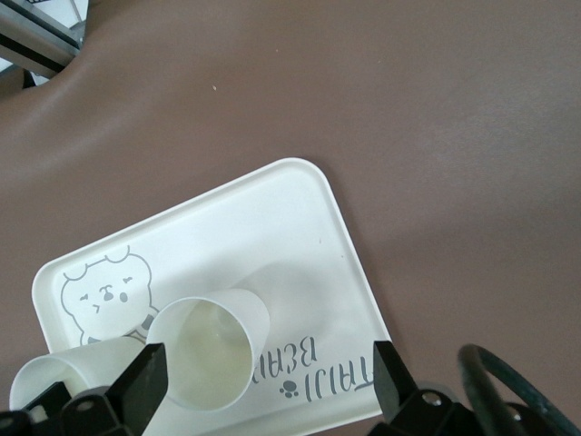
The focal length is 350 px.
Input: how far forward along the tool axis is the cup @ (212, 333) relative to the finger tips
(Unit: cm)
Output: Approx. 13.4 cm.
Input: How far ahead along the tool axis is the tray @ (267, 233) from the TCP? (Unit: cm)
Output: About 14.7 cm along the axis.
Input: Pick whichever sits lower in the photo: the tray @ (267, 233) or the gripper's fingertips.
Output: The gripper's fingertips are lower in the photo.
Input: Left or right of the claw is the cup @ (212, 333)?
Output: Left, judging by the image.
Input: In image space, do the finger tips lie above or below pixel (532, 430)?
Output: The finger tips appear above pixel (532, 430) in the image.
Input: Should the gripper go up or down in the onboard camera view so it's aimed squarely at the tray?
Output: Nudge it up.
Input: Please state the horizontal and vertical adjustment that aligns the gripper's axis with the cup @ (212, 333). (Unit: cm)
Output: It's 5.7 cm left and 5.5 cm down in the gripper's frame.
